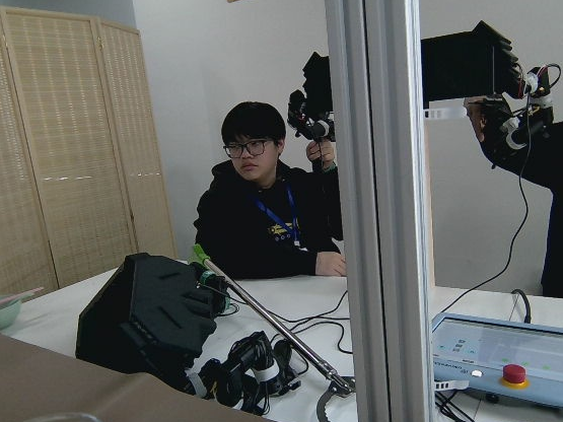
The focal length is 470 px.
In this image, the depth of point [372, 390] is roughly 39.8 cm.
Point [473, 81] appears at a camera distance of 87.3 cm.
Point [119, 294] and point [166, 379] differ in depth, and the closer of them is point [166, 379].
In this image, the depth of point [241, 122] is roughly 141.5 cm.
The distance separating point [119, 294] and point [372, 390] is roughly 57.2 cm.
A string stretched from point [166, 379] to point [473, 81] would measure 74.8 cm.
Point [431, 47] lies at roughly 90.3 cm from the camera.
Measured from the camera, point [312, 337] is 91.6 cm away.
